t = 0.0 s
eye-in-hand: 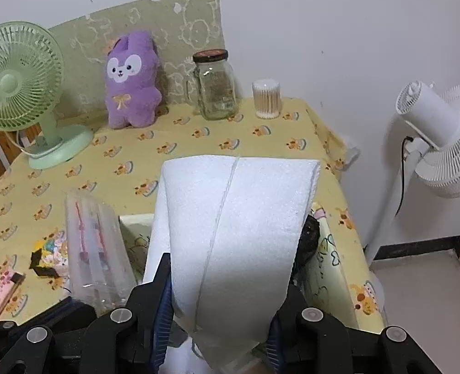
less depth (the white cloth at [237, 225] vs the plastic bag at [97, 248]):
white cloth
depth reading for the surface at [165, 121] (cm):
60.8
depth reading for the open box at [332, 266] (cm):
17.4
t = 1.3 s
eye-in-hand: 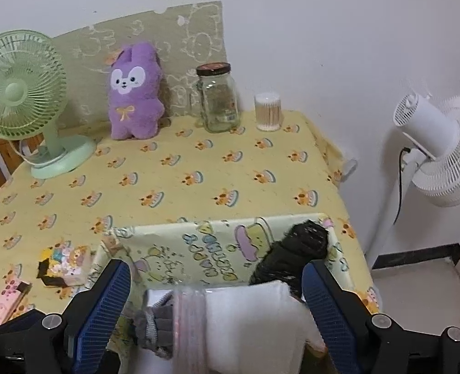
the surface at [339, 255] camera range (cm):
19.4
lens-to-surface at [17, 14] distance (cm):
49.3
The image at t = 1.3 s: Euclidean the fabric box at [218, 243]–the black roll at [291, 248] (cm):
6.8
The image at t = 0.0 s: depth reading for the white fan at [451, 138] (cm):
47.3
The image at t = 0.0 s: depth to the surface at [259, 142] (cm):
49.6
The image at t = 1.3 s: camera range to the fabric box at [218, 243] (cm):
23.9
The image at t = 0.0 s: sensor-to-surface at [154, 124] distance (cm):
60.5
